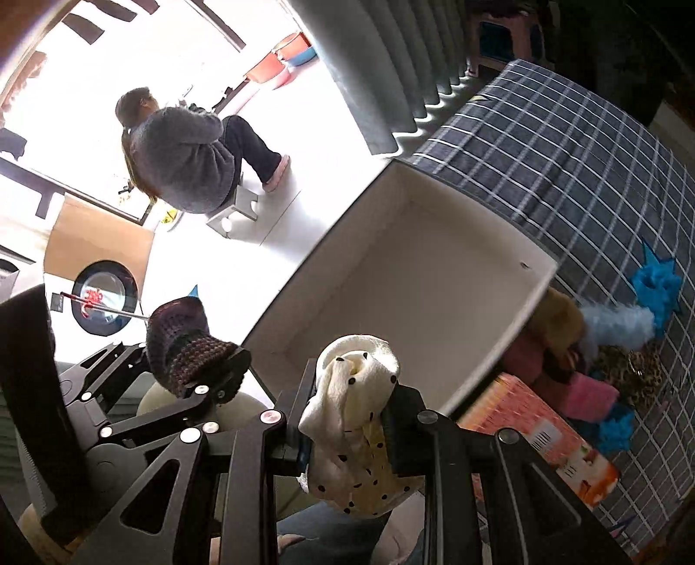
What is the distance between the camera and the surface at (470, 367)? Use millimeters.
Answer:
~269 millimeters
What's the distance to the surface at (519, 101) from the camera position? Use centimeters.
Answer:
~29.8 centimeters
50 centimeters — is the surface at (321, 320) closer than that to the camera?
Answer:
yes
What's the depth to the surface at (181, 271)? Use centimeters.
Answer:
~141.6 centimeters
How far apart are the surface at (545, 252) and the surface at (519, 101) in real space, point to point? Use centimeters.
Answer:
~33.5 centimeters
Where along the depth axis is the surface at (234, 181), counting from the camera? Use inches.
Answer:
~41.8 inches
